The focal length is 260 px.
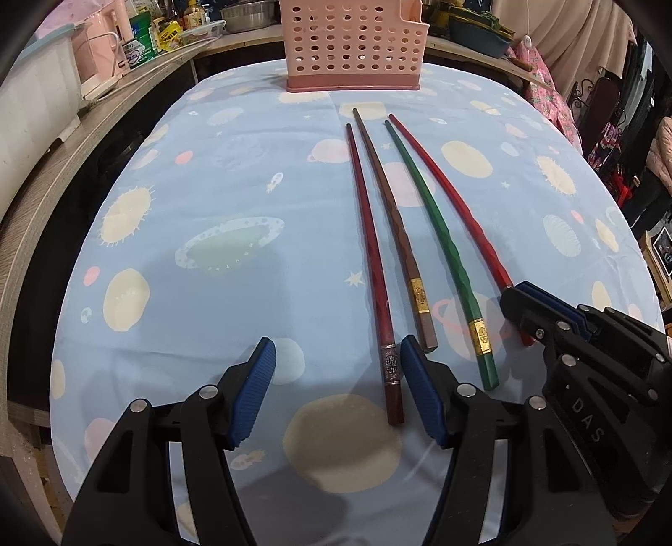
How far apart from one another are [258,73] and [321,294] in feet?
1.337

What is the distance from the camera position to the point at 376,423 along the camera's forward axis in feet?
0.346

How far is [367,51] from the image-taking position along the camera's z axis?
227 millimetres

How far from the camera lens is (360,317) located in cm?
13.1

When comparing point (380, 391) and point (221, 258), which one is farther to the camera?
point (221, 258)

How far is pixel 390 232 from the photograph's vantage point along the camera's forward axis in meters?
0.157

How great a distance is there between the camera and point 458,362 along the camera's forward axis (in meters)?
0.119

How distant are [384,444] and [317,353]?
56 mm

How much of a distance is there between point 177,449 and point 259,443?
0.049 metres

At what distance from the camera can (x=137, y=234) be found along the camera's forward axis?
157mm

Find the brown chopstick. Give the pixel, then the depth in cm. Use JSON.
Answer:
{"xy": [397, 227], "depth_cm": 15.5}

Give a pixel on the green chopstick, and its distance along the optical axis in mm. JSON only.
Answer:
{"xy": [441, 240], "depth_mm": 153}

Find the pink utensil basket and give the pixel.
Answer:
(355, 44)

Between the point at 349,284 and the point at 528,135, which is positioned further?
the point at 528,135

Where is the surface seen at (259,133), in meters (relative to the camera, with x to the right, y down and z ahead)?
(-0.073, -0.132, 0.213)

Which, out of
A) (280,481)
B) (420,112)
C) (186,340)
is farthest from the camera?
(420,112)

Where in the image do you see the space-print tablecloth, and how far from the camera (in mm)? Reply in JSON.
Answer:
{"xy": [235, 202], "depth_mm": 169}

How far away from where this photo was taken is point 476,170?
7.57 inches

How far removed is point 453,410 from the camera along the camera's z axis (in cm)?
6.8

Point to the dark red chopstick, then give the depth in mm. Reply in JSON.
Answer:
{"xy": [370, 252], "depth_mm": 147}

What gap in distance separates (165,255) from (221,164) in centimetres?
9.3

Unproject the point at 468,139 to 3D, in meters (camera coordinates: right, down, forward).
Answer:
(0.138, -0.138, 0.218)
